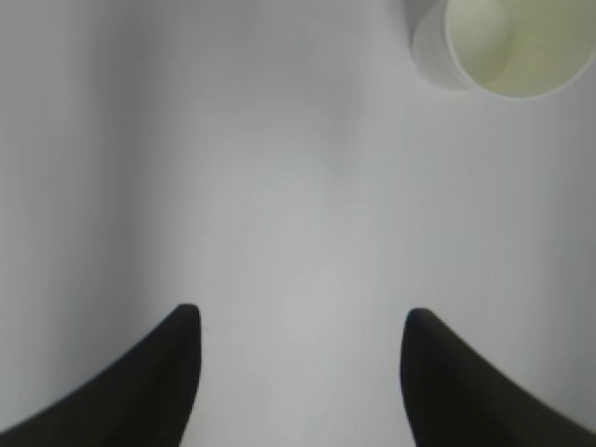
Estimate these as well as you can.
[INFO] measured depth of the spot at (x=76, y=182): 29.8 centimetres
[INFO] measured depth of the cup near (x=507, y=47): 29.4 centimetres
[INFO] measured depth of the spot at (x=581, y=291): 32.4 centimetres
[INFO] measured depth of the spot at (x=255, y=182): 30.3 centimetres
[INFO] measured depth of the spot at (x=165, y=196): 30.2 centimetres
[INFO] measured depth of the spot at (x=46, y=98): 28.9 centimetres
